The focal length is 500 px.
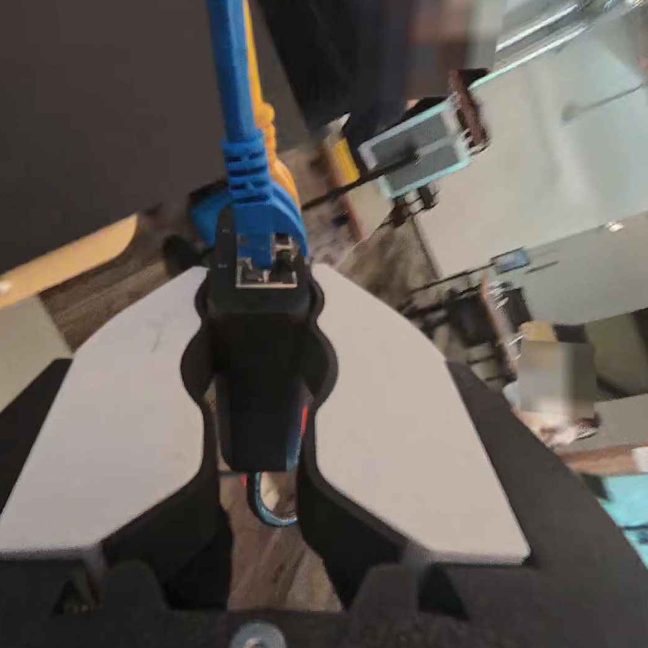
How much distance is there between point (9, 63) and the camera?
1.447 ft

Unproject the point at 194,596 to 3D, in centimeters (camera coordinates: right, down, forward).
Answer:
(-12.7, 25.8, 46.9)

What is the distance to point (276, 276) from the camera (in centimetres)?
10.4

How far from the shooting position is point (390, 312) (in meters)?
0.109

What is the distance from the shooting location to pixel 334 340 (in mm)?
100

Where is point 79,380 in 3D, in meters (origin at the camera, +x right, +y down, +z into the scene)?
(-0.044, 0.010, 0.083)

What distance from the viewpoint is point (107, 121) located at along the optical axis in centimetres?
47.9

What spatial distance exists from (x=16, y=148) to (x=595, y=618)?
1.824 feet

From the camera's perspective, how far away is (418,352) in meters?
0.099

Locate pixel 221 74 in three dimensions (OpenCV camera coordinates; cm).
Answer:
(-1.7, -4.0, 7.7)

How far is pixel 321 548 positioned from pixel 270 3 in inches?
70.28

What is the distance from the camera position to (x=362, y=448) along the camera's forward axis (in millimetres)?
78

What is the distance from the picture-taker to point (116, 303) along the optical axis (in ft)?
5.598

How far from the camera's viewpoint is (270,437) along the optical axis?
0.401 ft
